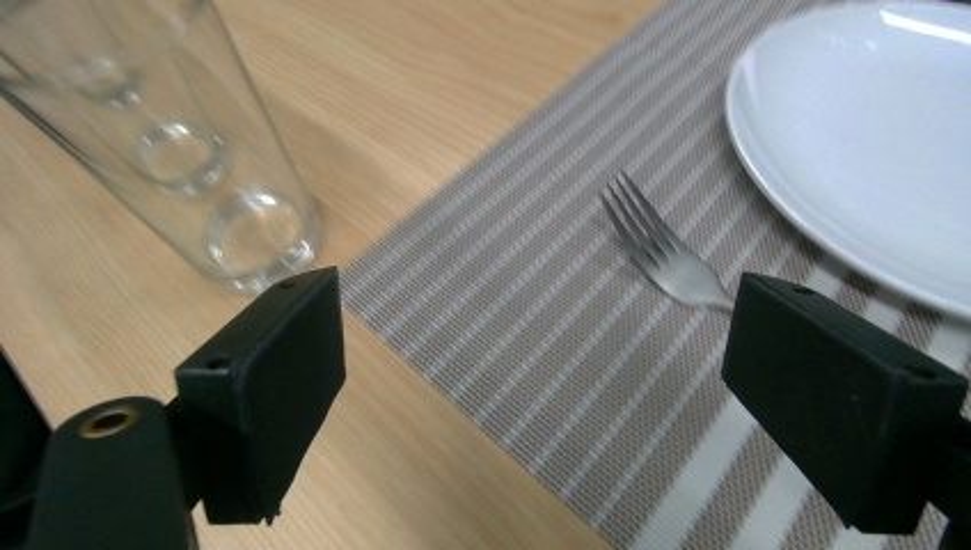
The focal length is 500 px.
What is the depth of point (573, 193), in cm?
23.3
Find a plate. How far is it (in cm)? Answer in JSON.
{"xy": [871, 127], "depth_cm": 24.1}
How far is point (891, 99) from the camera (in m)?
0.250
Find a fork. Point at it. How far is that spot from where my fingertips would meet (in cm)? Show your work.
Where the fingertips would meet: at (524, 303), depth ≈ 11.2 cm
Fork: at (658, 246), depth ≈ 21.1 cm
Ahead = object depth - fingertip depth = 21.1 - 11.2 = 9.9 cm
Right of the fingertips ≈ 6.5 cm
Down from the fingertips ≈ -1.8 cm
Straight-line distance = √(ahead² + right² + down²) = √(9.9² + 6.5² + (-1.8)²) = 12.0 cm
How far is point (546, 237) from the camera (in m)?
0.220
